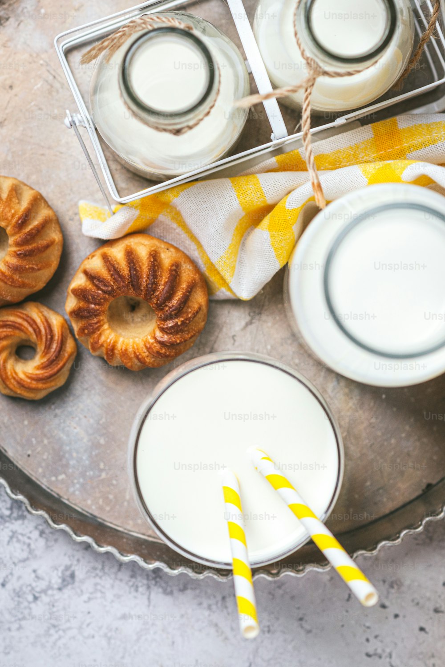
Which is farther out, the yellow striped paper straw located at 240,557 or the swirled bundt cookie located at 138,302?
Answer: The swirled bundt cookie
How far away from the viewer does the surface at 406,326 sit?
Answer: 32.8 cm
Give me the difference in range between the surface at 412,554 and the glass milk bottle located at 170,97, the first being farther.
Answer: 11.6 cm
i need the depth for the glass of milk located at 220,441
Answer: 36.6 cm
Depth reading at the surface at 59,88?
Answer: 40.7 cm
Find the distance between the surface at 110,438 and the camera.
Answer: 41.3 cm
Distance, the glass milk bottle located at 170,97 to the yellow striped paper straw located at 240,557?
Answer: 17.5 cm
